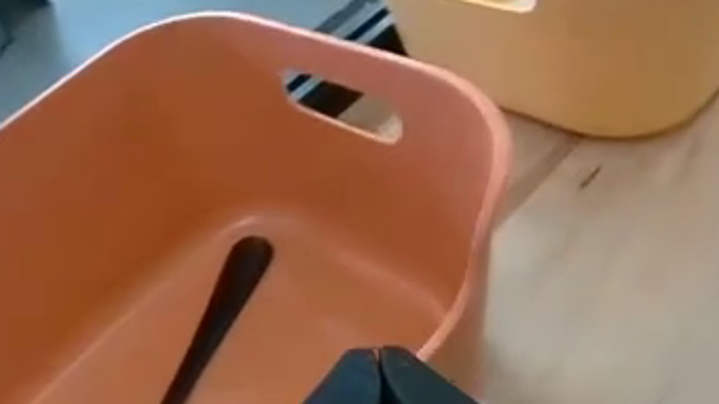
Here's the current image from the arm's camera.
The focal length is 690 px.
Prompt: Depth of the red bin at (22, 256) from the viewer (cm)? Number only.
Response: 21.3

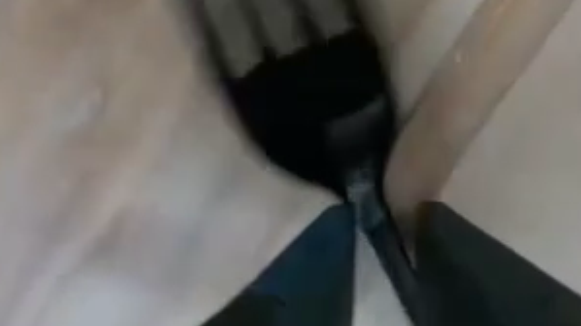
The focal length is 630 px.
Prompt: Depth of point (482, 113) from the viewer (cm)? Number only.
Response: 9.1

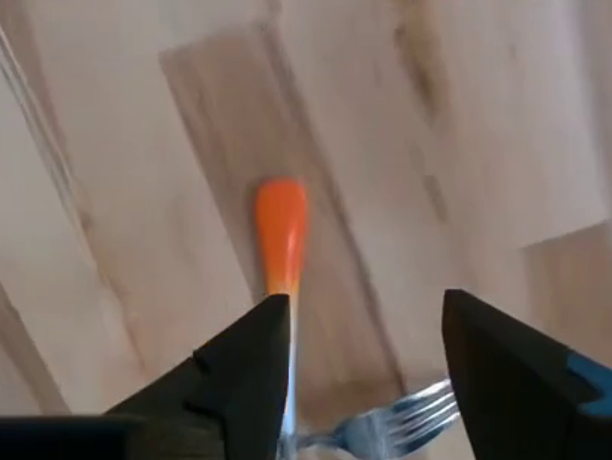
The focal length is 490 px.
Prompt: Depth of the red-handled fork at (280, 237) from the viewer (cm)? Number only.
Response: 16.5

